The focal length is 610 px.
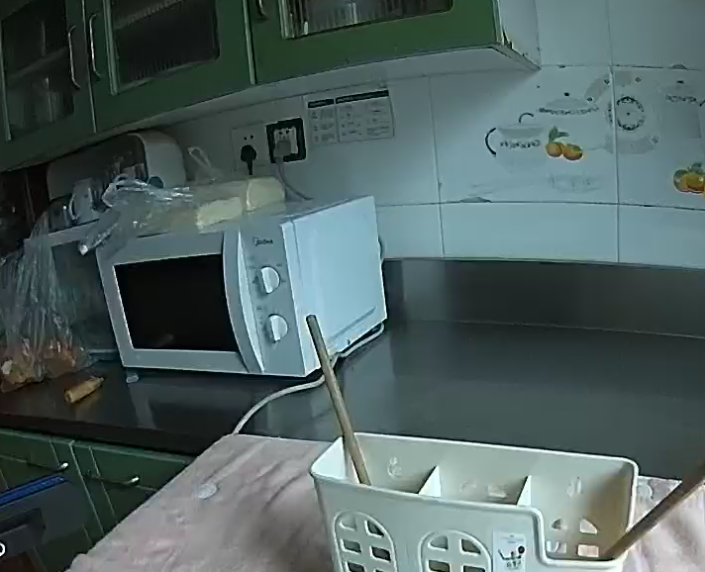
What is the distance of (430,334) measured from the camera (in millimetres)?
1105

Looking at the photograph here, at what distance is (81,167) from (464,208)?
852mm

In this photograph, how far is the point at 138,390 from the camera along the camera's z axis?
103.5cm

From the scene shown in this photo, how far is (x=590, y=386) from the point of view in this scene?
0.80 meters

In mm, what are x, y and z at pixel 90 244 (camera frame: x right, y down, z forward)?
(-468, -96, 1034)

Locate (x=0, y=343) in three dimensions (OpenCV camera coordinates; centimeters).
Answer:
(-77.0, 7.7, 117.9)

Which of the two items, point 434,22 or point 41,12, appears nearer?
point 434,22

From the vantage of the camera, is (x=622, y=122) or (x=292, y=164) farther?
(x=292, y=164)

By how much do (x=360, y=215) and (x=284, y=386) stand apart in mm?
336

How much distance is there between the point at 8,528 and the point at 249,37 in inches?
33.14

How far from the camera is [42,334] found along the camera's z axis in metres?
1.18

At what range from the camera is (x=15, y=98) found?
1.17 metres

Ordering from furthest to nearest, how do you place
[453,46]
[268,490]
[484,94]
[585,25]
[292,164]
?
1. [292,164]
2. [484,94]
3. [585,25]
4. [453,46]
5. [268,490]

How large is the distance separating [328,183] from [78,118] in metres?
0.52

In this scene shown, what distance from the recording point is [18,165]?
120.5 centimetres

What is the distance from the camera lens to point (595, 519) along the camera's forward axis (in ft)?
1.08

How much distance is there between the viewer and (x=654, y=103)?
92.9cm

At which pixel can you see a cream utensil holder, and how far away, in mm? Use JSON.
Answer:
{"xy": [478, 542], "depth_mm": 310}
